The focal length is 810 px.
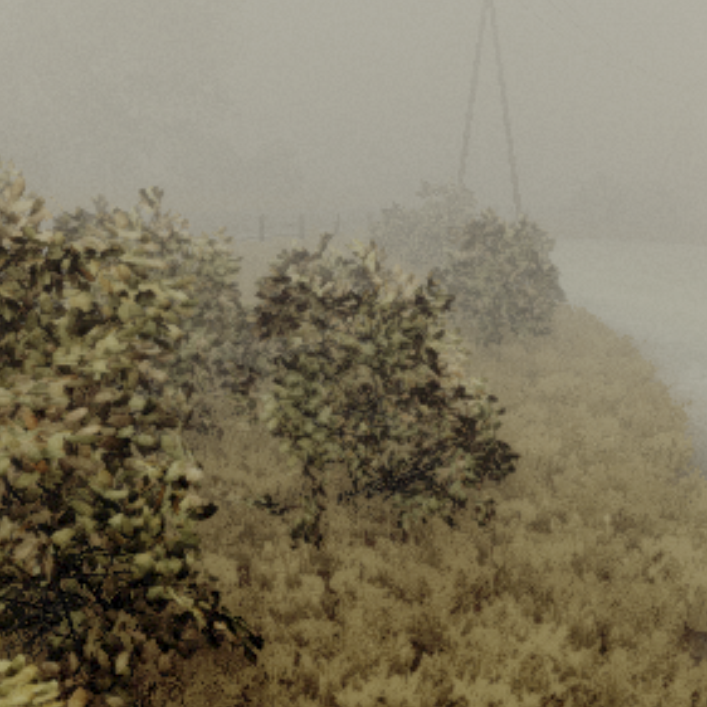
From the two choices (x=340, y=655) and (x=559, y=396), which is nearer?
(x=340, y=655)

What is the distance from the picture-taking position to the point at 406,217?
97.6ft

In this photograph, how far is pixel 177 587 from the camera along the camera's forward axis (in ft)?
17.7

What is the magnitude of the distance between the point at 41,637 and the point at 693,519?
22.7 ft

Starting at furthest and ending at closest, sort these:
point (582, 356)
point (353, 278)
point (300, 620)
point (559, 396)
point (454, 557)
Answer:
point (582, 356), point (559, 396), point (353, 278), point (454, 557), point (300, 620)

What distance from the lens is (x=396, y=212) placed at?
29.8 metres

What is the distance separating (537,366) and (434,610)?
31.0 feet

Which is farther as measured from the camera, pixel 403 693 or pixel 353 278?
pixel 353 278

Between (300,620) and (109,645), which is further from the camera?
(300,620)

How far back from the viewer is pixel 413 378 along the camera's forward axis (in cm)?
816

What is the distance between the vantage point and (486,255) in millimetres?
17474

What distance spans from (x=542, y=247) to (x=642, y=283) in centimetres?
1294

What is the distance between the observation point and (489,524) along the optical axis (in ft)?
30.1

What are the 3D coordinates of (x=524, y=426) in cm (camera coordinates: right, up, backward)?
(277, -117, -1245)

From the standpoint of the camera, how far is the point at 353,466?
819cm

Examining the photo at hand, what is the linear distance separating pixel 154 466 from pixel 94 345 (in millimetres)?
997

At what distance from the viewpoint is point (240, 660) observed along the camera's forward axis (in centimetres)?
656

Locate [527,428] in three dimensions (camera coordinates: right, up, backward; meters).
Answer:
(2.64, -1.14, -11.72)

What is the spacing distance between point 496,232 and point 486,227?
271 millimetres

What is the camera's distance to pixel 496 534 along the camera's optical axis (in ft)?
29.2

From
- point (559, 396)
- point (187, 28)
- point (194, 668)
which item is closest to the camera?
point (194, 668)

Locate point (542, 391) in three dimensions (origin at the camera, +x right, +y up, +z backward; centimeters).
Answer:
(356, -72, -1454)
